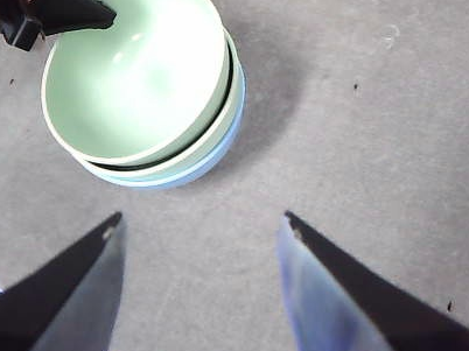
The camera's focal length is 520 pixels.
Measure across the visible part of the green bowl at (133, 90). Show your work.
Real size ≈ 13.3 cm
Edge pixels: (70, 151), (209, 0)
Size in the image = √((209 − 70)² + (151 − 0)²) = 205 px
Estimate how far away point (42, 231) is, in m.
0.41
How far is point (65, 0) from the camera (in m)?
0.34
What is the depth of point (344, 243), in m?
0.36
